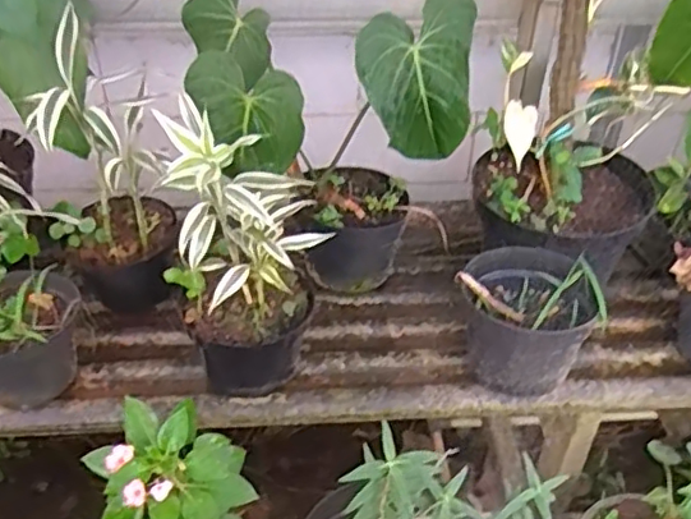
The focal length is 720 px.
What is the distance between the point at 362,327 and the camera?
113.7 centimetres

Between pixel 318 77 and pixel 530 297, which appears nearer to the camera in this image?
pixel 530 297

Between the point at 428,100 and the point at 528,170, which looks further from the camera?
the point at 528,170

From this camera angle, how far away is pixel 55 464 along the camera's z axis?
6.129 feet

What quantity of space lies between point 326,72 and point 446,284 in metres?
0.704

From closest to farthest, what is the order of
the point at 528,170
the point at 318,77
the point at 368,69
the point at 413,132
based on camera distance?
the point at 368,69
the point at 413,132
the point at 528,170
the point at 318,77

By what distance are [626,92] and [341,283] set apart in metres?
0.514

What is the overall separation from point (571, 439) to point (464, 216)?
0.470 metres

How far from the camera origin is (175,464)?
2.757 feet

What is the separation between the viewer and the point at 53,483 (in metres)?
1.858

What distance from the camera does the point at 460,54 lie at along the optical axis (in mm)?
962

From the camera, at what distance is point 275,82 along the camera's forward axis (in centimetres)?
85.7

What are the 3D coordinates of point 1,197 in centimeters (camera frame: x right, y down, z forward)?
(-42.6, -7.6, 89.9)

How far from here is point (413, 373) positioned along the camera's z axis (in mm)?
1065

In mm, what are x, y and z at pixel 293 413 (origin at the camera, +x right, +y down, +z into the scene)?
(-74, 218, 1017)

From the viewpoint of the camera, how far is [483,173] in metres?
1.175

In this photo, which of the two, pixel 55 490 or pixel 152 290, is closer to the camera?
pixel 152 290

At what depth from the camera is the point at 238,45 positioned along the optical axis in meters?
1.015

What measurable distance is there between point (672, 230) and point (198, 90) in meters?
0.833

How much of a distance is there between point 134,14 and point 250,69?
1.230 ft

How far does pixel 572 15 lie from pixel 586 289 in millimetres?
380

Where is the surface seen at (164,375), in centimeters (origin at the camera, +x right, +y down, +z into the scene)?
(-26.7, 17.1, 105.9)

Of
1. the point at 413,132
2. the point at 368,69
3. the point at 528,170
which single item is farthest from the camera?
the point at 528,170
